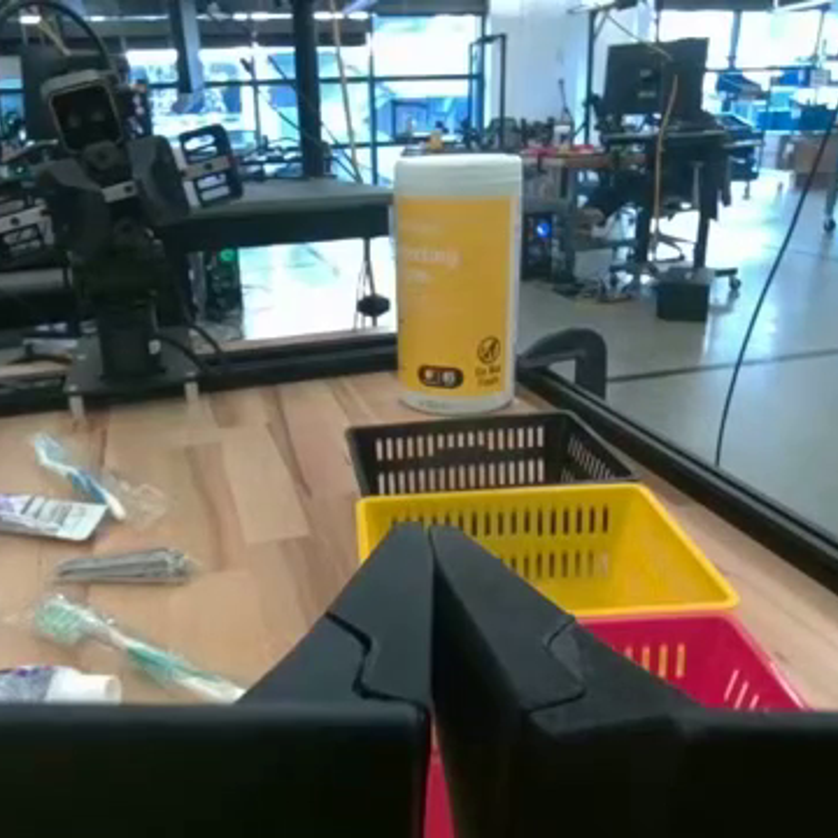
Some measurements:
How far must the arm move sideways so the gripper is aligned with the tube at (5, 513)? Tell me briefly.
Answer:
From here, 0.244 m to the left.
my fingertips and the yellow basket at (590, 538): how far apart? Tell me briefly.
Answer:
Estimated at 0.319 m.
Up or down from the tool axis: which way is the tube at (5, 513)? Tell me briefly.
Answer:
You'd move down.
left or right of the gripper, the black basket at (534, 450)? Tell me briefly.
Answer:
For the black basket at (534, 450), it's right.
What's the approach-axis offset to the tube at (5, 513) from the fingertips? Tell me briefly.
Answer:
The tube at (5, 513) is 0.338 m ahead.
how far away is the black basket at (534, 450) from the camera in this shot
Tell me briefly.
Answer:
Its depth is about 0.519 m.
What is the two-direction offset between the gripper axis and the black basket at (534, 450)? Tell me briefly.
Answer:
Go 0.104 m to the right and 0.144 m down.
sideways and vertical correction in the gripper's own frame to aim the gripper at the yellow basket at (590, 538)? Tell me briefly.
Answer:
Move 0.109 m to the right and 0.145 m down.
